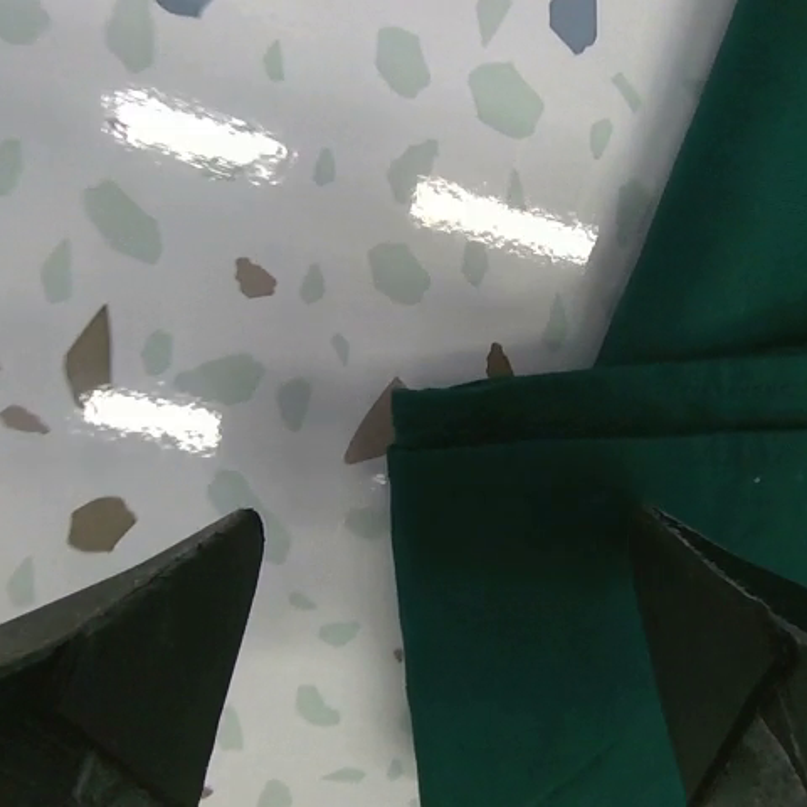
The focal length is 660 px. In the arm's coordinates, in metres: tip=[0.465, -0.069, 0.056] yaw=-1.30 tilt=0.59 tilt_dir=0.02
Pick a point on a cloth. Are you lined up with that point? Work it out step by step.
Cloth: at (794, 390)
Spot straight below the gripper: (436, 486)
Gap right in the picture ≈ 0.097 m
Gap up in the picture ≈ 0.022 m
Picture right, in the arm's axes = (cos(yaw), sin(yaw)) = (cos(-1.30), sin(-1.30)) = (0.267, -0.964)
Picture up, in the arm's axes = (-sin(yaw), cos(yaw)) = (0.964, 0.267)
Move = gap right × picture right + gap up × picture up = 0.097 × (0.267, -0.964) + 0.022 × (0.964, 0.267) = (0.047, -0.088) m
Goal = tip + move = (0.465, -0.069) + (0.047, -0.088) = (0.512, -0.157) m
Distance to move = √(0.047² + (-0.088)²) = 0.100 m
Lined up (within 0.02 m)? 0.100 ≥ 0.02, so no
